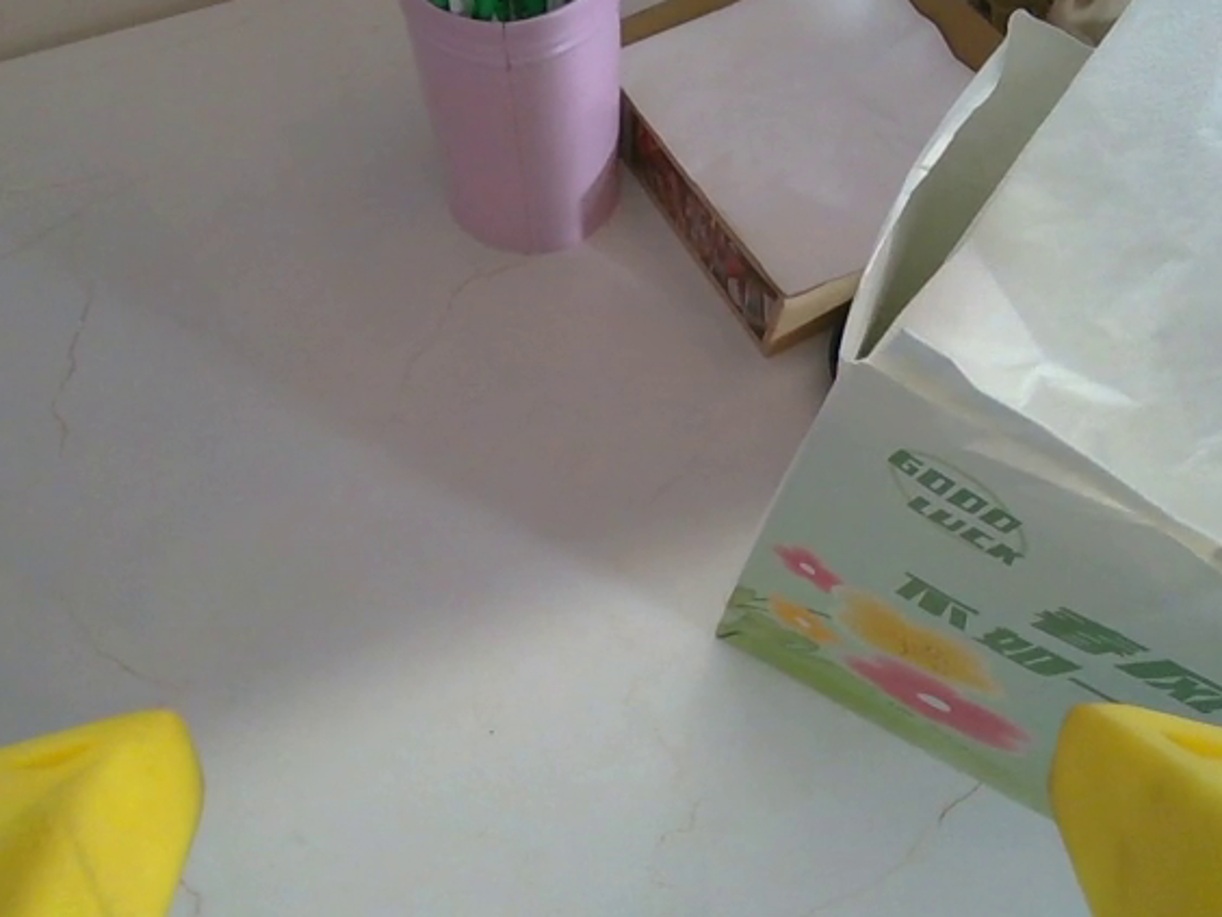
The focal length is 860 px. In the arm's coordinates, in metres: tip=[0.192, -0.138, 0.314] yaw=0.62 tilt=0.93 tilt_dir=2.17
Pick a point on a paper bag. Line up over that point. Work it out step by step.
Paper bag: at (1127, 350)
Spot straight below the gripper: (604, 845)
Gap right in the image ≈ 0.105 m
Gap up in the image ≈ 0.081 m
Image right, in the arm's axes = (cos(yaw), sin(yaw)) = (cos(0.62), sin(0.62)) = (0.814, 0.581)
Image up, in the arm's axes = (-sin(yaw), cos(yaw)) = (-0.581, 0.814)
Move = gap right × image right + gap up × image up = 0.105 × (0.814, 0.581) + 0.081 × (-0.581, 0.814) = (0.038, 0.127) m
Goal = tip + move = (0.192, -0.138) + (0.038, 0.127) = (0.230, -0.011) m
Length of the move = √(0.038² + 0.127²) = 0.133 m
Already lined up (within 0.02 m)? 0.133 ≥ 0.02, so no
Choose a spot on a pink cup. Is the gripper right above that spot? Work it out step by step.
Pink cup: at (516, 100)
Spot straight below the gripper: (604, 845)
Gap right in the image ≈ -0.041 m
Gap up in the image ≈ 0.307 m
Image right, in the arm's axes = (cos(yaw), sin(yaw)) = (cos(0.62), sin(0.62)) = (0.814, 0.581)
Image up, in the arm's axes = (-sin(yaw), cos(yaw)) = (-0.581, 0.814)
Move = gap right × image right + gap up × image up = -0.041 × (0.814, 0.581) + 0.307 × (-0.581, 0.814) = (-0.212, 0.226) m
Goal = tip + move = (0.192, -0.138) + (-0.212, 0.226) = (-0.020, 0.088) m
Length of the move = √((-0.212)² + 0.226²) = 0.310 m
Lined up (within 0.02 m)? 0.310 ≥ 0.02, so no
